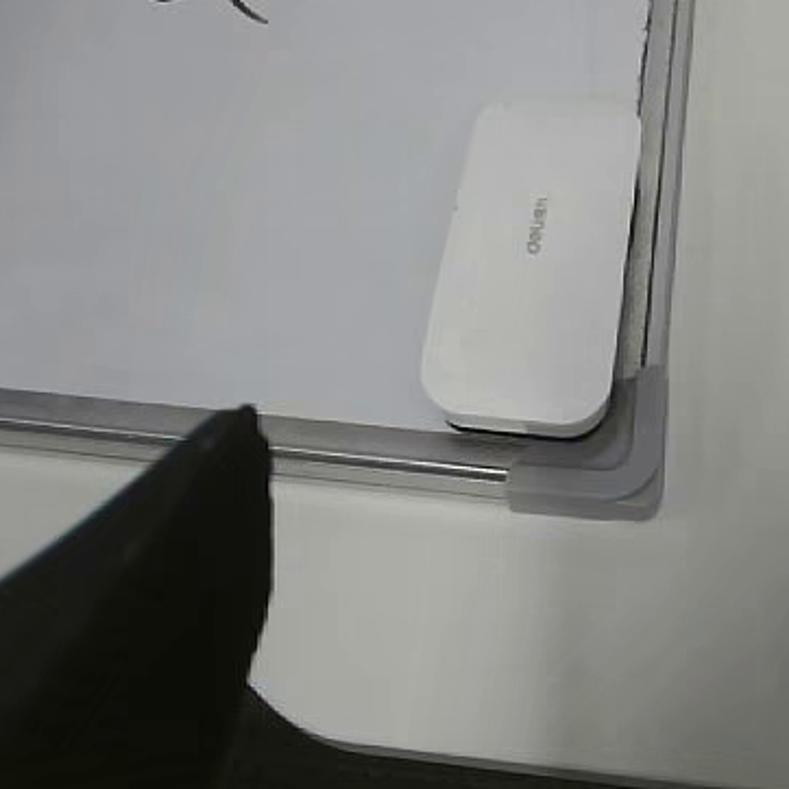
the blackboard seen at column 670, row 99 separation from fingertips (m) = 0.333
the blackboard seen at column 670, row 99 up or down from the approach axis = down
